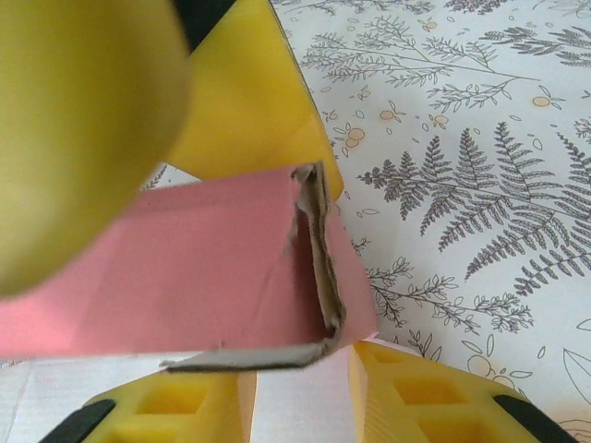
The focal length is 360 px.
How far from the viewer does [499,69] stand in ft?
0.762

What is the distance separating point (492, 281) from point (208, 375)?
0.144m

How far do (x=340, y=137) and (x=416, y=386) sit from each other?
0.188m

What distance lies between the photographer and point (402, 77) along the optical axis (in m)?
0.250

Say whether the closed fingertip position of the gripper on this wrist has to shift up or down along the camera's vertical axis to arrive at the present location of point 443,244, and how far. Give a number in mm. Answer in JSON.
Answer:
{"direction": "up", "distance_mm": 24}

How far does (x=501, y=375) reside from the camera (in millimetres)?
147

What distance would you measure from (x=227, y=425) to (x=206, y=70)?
0.080m

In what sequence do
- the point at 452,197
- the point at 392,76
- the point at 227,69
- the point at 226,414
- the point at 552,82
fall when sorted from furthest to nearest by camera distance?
the point at 392,76 > the point at 552,82 > the point at 452,197 > the point at 227,69 > the point at 226,414

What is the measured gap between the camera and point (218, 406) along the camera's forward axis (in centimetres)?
6.1

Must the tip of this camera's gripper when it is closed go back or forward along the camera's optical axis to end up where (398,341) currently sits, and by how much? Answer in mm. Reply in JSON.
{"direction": "forward", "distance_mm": 71}

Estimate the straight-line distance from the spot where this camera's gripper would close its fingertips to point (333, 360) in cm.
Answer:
8.1

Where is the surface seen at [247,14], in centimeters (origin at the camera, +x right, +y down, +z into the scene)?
(-1.3, -5.2, 9.0)

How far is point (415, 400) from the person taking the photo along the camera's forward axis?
72mm

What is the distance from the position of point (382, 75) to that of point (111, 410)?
25.7 cm

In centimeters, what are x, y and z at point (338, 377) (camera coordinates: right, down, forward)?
(1.8, 7.1, 16.3)

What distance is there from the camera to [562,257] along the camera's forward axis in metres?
0.164

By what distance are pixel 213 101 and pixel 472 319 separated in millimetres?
142

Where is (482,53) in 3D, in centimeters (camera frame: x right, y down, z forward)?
(12.6, -11.5, 24.3)

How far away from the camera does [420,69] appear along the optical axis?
0.250 m

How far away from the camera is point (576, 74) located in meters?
0.215

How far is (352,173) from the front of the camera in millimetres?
219

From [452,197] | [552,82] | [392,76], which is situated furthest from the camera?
[392,76]

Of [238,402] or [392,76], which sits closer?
[238,402]

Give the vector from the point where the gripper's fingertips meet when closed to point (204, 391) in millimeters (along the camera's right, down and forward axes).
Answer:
(-20, -2, -23)

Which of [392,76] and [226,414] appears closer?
[226,414]

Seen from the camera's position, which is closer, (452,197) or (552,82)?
(452,197)

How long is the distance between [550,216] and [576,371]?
0.072 meters
